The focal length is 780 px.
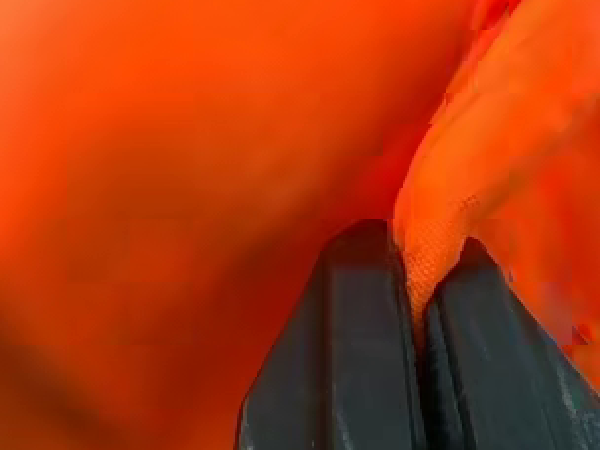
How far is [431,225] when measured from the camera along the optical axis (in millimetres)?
77

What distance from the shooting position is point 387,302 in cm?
7.2

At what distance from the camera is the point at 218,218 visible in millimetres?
85

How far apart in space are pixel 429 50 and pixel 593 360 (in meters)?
0.07

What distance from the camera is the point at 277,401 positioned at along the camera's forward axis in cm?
6.5

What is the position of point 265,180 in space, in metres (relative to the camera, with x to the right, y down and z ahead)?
(-0.004, -0.005, 0.087)

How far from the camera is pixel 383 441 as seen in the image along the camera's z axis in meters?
0.06

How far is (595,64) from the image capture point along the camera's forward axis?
8.9cm

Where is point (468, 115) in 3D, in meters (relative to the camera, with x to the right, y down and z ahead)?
(0.018, -0.012, 0.082)

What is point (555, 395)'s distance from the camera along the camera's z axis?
0.218 ft

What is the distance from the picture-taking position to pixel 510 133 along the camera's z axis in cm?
8.2

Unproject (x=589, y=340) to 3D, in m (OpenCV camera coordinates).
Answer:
(0.051, 0.020, 0.138)

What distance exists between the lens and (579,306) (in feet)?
0.44
